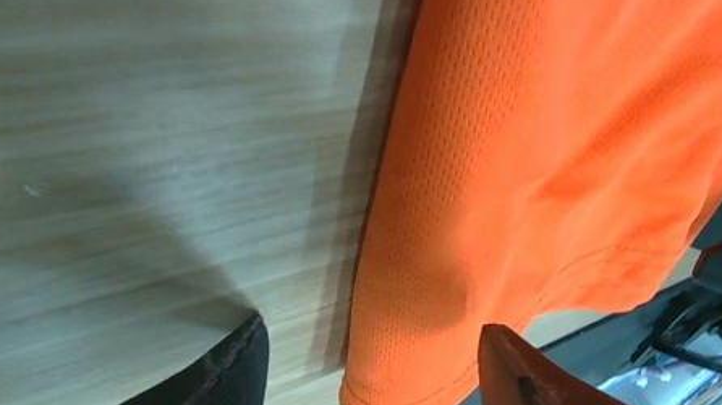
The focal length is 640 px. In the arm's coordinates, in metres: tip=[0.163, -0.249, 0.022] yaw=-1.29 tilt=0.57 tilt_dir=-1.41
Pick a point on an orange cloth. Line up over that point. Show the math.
Orange cloth: at (632, 18)
Spot straight below the gripper: (363, 313)
Offset right in the image ≈ 0.065 m
Offset up in the image ≈ 0.057 m
Image right, in the arm's axes = (cos(yaw), sin(yaw)) = (cos(-1.29), sin(-1.29)) = (0.277, -0.961)
Image up, in the arm's axes = (-sin(yaw), cos(yaw)) = (0.961, 0.277)
Move = offset right × image right + offset up × image up = 0.065 × (0.277, -0.961) + 0.057 × (0.961, 0.277) = (0.073, -0.047) m
Target = tip + move = (0.163, -0.249) + (0.073, -0.047) = (0.236, -0.296) m
Length of the move = √(0.073² + (-0.047)²) = 0.087 m
Lined up to begin with (within 0.02 m)? 0.087 ≥ 0.02, so no
